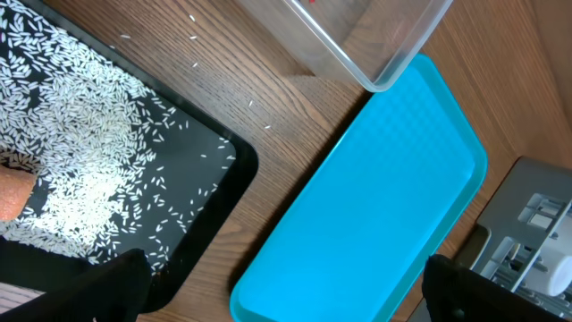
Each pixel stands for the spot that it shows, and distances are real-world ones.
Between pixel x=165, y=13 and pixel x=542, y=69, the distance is 63.9 cm.
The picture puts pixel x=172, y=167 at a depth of 28.0 cm.
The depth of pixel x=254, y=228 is 34.2 cm.
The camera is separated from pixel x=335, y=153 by 36.1 cm.
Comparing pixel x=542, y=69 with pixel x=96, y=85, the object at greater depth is pixel x=542, y=69.
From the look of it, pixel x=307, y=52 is 28.2 cm from the camera.
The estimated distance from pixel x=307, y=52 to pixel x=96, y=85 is 18.7 cm.
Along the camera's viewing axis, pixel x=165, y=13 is 24.6 cm out.
